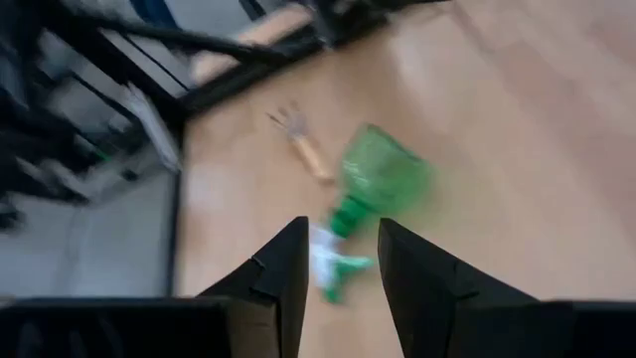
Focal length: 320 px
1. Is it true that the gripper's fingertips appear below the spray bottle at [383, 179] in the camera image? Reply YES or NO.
YES.
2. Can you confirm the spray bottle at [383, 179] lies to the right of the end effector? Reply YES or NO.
YES
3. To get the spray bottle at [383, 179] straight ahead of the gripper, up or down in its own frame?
It's down.
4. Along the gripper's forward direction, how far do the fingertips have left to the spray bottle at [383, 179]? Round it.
That'd be 0.19 metres.
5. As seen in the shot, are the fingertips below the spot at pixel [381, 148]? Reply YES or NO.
YES.
